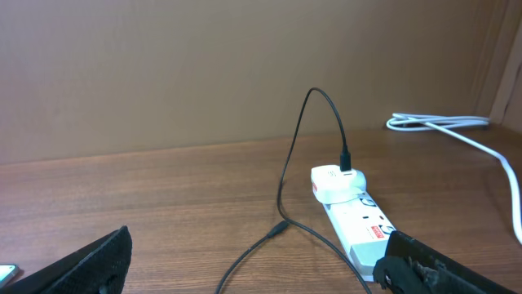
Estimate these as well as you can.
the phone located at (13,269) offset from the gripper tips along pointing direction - 6.4 inches
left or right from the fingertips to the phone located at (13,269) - left
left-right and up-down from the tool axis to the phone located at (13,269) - left by 12.2 inches / down by 8.2 inches
